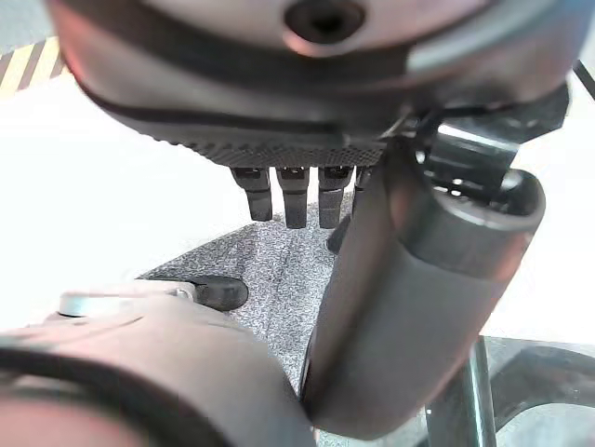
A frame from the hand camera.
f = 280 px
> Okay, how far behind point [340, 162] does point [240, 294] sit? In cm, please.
Point [240, 294] sits 45.8 cm further back.
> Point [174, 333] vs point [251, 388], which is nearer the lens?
Point [251, 388] is closer to the camera.
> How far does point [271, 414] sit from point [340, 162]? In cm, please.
It comes to 7.1 cm.
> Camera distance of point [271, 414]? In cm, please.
Looks like 7.7 cm.
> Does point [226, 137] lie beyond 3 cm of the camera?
yes
